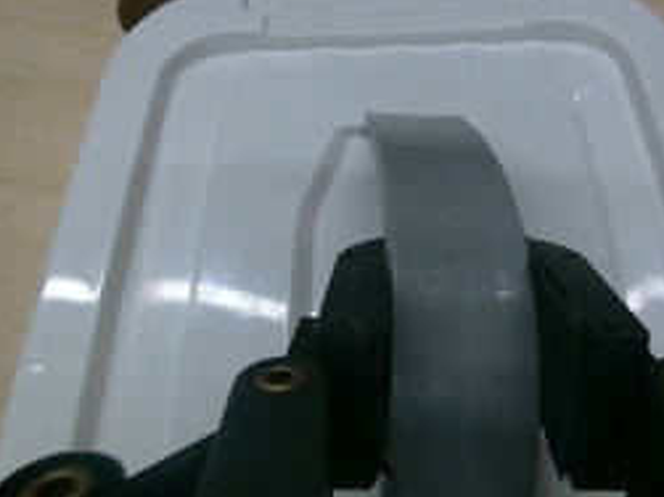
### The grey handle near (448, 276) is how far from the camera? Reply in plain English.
0.087 m, roughly.

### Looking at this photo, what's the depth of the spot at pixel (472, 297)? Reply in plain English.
0.085 m from the camera.

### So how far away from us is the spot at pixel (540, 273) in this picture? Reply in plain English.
0.085 m.

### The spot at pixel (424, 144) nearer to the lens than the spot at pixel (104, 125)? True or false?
true

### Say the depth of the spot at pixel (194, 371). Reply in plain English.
It's about 0.147 m away.

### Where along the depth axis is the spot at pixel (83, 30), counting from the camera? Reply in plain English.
About 0.203 m from the camera.

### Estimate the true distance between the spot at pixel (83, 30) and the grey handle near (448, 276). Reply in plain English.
Roughly 0.172 m.

